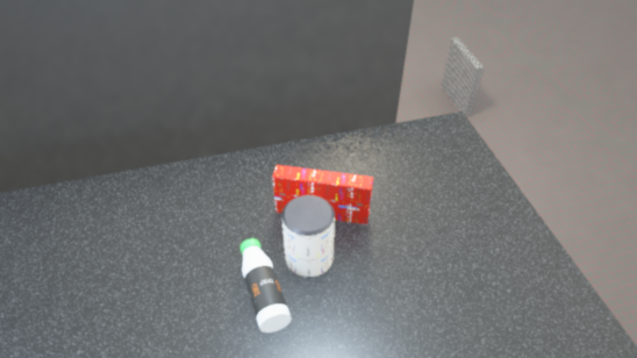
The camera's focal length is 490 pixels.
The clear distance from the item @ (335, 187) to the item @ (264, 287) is 3.3 inches.
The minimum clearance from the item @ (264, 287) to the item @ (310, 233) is 1.0 inches.
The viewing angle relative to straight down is 44 degrees.
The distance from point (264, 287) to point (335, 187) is 7.5 inches.
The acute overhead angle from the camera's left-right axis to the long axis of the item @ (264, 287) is 70 degrees.
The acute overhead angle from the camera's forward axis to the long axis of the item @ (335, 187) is 80 degrees.
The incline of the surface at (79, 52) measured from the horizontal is 90 degrees.
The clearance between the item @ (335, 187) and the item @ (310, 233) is 1.8 inches.
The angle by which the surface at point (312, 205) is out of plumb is 90 degrees.
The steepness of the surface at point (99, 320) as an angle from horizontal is 0 degrees.
